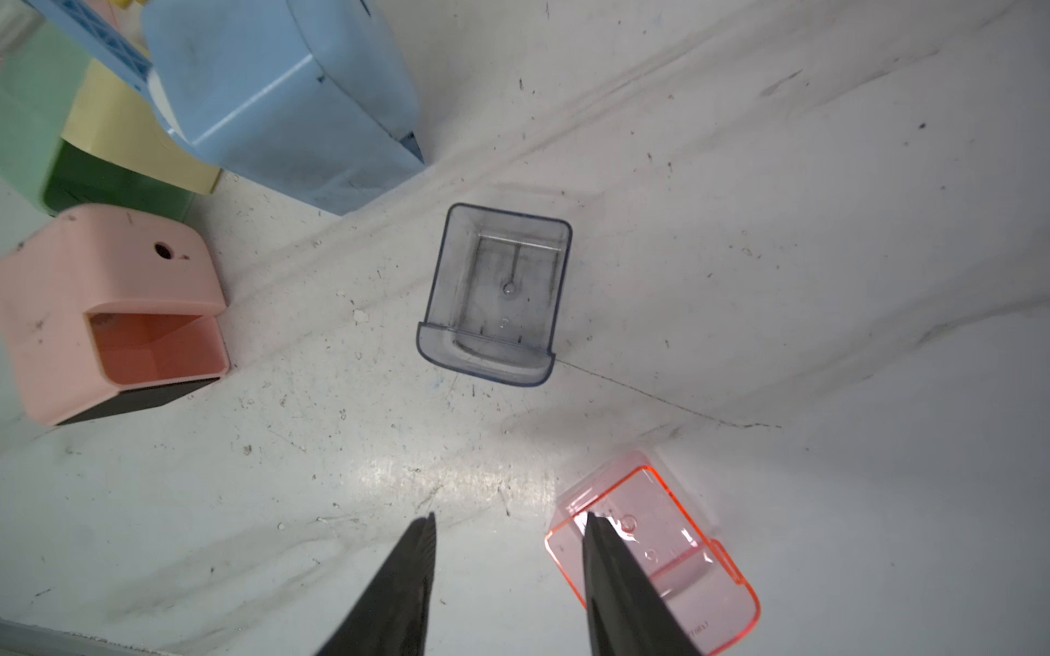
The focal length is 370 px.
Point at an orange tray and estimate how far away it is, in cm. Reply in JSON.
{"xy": [670, 540], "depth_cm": 15.9}
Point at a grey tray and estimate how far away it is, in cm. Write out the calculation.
Position in the image: (499, 285)
Opposite edges: (432, 284), (557, 306)
Span in pixels = √((557 - 432)² + (306 - 284)²) = 127 px
Actual span ≈ 5.8 cm
Depth = focal length × actual span / span in pixels = 370 × 5.8 / 127 = 16.9 cm
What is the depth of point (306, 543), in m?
0.194
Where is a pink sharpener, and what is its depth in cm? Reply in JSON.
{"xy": [108, 285], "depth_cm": 15.1}
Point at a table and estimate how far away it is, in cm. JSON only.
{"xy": [796, 285], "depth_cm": 14.8}
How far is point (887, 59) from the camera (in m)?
0.141
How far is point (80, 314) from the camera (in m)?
0.149
